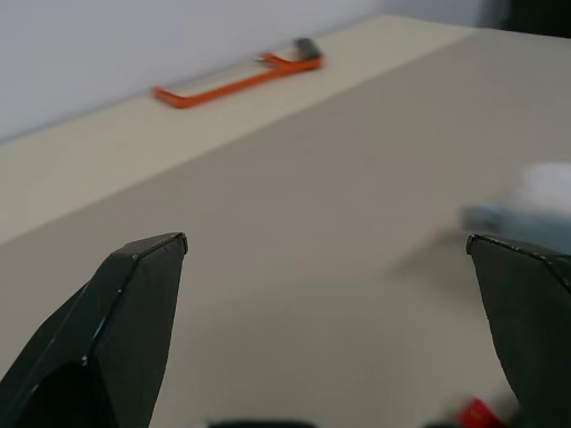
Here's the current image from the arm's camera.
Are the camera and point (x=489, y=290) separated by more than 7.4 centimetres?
Yes.

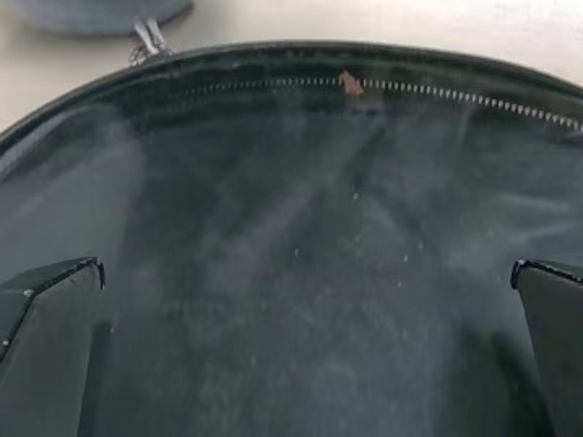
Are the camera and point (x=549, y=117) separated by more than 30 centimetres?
No.

